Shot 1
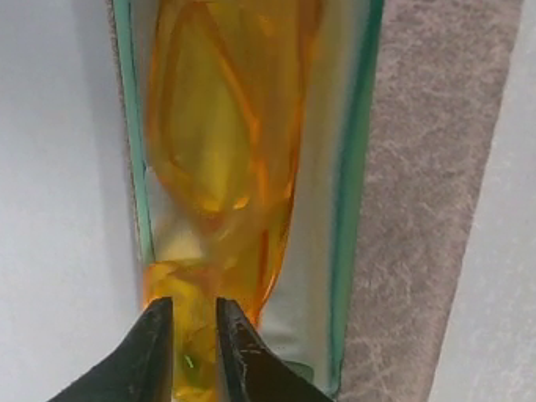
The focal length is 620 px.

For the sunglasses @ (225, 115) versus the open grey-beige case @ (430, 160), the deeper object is the sunglasses.
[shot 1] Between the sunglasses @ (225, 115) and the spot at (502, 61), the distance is 0.081 metres.
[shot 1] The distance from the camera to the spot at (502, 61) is 0.084 metres.
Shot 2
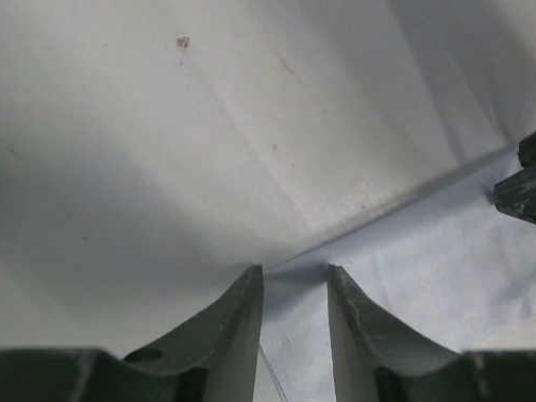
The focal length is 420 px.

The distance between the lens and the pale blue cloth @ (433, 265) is 0.162 metres.
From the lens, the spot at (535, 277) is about 0.170 metres away.
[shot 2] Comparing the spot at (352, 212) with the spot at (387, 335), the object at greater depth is the spot at (352, 212).
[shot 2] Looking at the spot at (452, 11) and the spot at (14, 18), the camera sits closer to the spot at (14, 18).
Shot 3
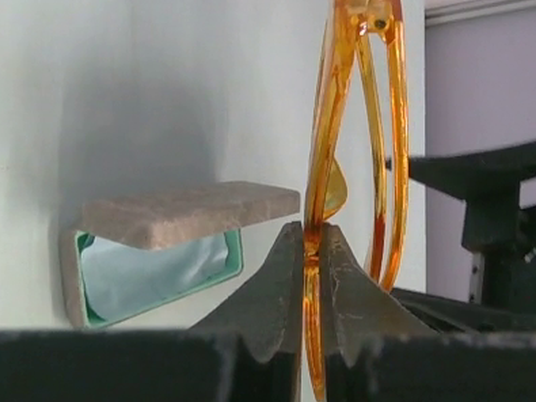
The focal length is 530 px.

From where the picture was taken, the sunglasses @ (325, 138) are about 0.121 metres away.
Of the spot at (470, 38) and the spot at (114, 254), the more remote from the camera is the spot at (470, 38).
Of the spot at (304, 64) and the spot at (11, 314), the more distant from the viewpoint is the spot at (304, 64).
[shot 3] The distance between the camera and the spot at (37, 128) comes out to 0.330 metres.
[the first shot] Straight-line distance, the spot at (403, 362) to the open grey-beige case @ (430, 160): 0.040 metres.
